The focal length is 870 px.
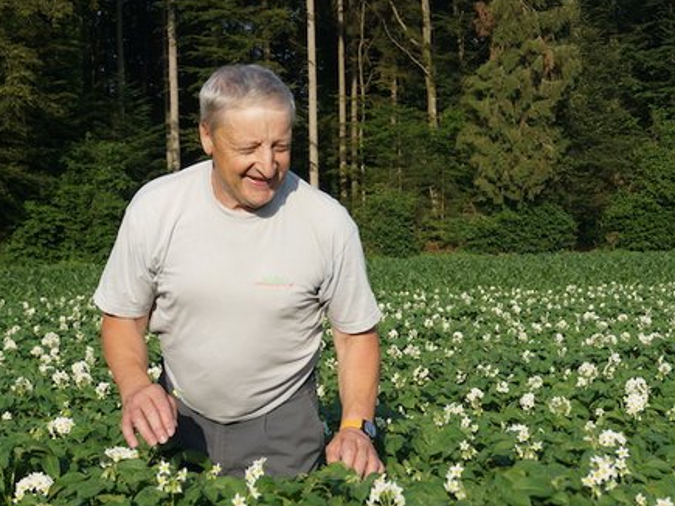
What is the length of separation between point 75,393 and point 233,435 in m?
3.03

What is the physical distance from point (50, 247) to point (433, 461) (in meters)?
31.8

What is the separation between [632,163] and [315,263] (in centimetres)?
4162

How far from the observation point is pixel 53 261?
109 feet

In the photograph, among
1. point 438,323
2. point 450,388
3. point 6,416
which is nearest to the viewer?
point 6,416

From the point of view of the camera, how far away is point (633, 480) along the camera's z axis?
3277 mm

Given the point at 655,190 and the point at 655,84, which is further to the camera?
the point at 655,84

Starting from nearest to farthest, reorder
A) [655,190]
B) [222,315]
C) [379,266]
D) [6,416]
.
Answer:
[222,315] < [6,416] < [379,266] < [655,190]

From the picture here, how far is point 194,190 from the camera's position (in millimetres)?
3331

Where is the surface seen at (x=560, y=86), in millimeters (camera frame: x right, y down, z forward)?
(9329, -6969, 35777)

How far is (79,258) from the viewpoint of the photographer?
33048 millimetres

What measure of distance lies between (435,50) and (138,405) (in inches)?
1709

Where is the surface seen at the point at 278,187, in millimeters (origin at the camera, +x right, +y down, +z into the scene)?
(-216, -243, 3203)

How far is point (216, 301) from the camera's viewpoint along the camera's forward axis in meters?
3.25

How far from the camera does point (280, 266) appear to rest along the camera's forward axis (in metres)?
3.23

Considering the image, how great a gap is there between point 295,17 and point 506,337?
3690 centimetres

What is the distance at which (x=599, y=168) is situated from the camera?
41.5 m

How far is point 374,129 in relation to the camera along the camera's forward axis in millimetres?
43119

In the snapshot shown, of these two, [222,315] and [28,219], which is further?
[28,219]

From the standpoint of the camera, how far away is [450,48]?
49.3 meters

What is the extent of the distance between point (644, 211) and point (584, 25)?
10865mm

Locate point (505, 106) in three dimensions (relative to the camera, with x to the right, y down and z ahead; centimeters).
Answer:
(700, -613, 3592)
